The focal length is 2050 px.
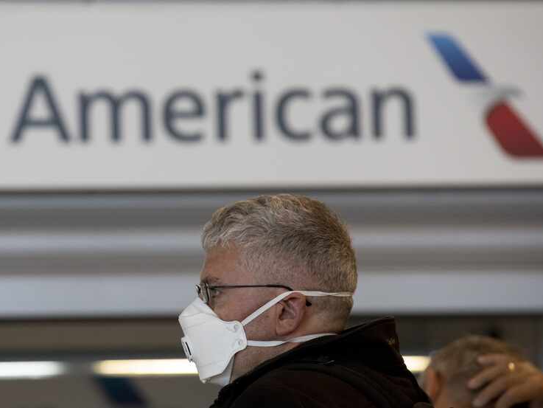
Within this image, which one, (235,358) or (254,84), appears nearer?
(235,358)

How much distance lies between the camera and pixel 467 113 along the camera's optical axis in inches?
325

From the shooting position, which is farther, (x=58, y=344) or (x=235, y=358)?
(x=58, y=344)

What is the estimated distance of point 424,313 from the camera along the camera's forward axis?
8.42 meters

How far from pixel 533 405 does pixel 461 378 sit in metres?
0.24

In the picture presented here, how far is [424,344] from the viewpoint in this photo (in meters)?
9.04

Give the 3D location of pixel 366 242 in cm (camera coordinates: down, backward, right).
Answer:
(15, -829, 38)

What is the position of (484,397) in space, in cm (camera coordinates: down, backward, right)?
(51, -539, 56)

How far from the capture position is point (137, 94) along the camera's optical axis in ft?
26.4

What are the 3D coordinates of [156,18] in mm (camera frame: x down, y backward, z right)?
(-737, -8177, -458)

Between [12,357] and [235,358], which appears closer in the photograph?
[235,358]

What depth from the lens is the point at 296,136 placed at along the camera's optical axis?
8.11m

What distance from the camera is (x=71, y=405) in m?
8.78

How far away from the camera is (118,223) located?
27.0ft

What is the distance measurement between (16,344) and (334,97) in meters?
1.77

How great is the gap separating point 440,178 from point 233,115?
0.86m

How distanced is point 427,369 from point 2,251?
2778 millimetres

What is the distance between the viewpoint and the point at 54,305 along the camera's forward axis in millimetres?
8190

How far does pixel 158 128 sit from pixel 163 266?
0.58 metres

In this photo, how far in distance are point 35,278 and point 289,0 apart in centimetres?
151

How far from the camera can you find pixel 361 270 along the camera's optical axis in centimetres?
832
